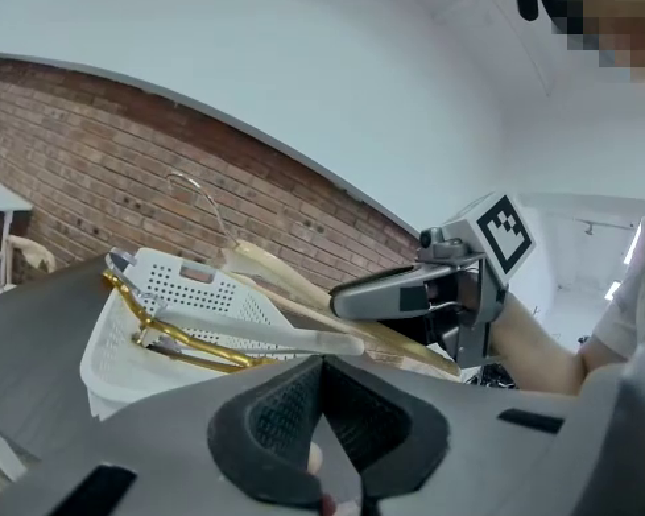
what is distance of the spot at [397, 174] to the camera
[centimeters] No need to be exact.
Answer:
90 cm
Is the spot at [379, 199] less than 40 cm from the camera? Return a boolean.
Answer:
False
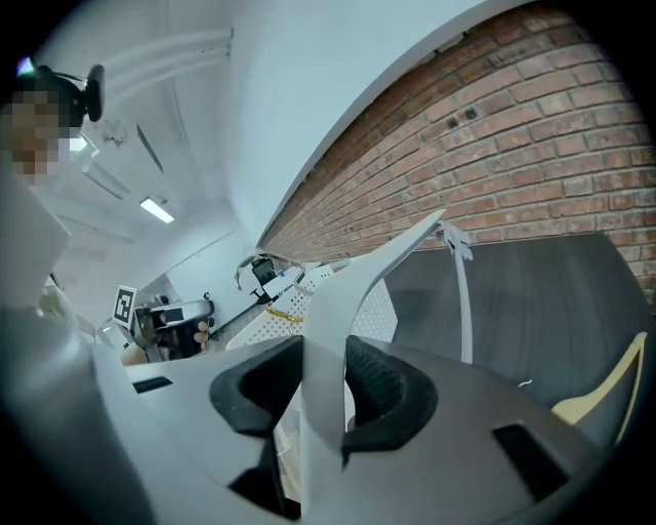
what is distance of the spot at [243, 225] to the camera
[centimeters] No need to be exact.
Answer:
348 cm
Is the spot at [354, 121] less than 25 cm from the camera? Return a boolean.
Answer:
False
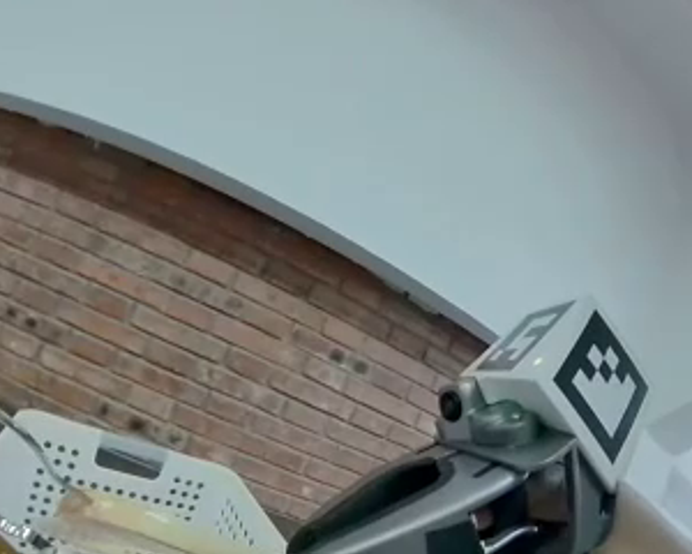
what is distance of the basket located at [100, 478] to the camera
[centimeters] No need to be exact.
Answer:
27 cm
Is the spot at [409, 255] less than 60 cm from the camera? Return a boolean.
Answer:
False
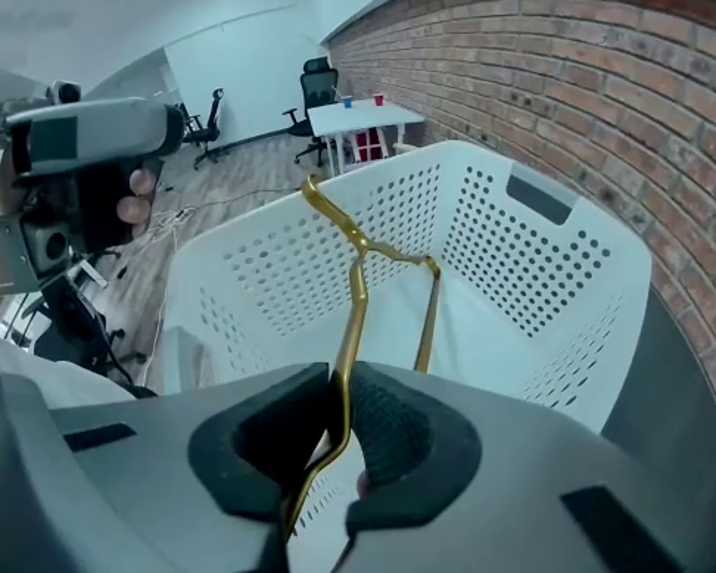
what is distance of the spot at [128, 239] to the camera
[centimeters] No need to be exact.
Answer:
11 cm
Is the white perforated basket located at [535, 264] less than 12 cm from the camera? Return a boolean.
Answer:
False
